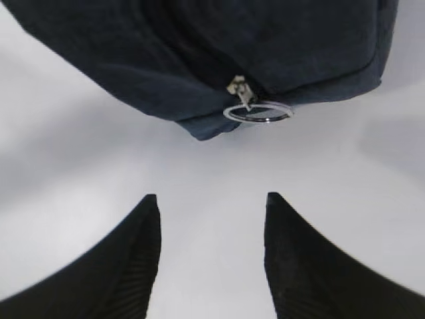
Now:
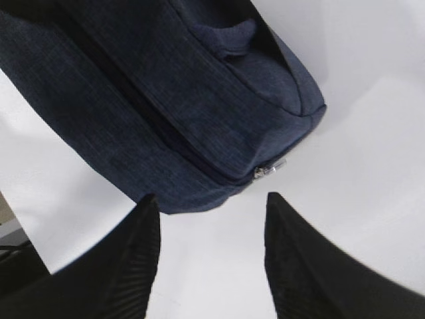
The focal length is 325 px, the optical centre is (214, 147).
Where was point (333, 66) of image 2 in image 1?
out of view
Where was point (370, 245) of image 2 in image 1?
out of view
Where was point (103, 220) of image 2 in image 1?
[59, 186]
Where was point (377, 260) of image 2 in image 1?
out of view
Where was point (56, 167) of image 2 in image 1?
[23, 101]
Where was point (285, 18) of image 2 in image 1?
out of view
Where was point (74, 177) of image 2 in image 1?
[40, 120]
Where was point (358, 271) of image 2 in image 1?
on the gripper
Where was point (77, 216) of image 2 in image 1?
[30, 169]
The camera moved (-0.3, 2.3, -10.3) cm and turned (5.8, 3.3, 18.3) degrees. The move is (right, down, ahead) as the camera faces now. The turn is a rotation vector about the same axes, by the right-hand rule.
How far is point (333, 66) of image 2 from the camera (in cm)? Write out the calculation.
In image 1: out of view, so can't triangulate
Depth by eye ≈ 34.5 cm
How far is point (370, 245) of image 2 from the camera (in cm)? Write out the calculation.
In image 1: out of view, so can't triangulate
Depth by eye ≈ 32.8 cm
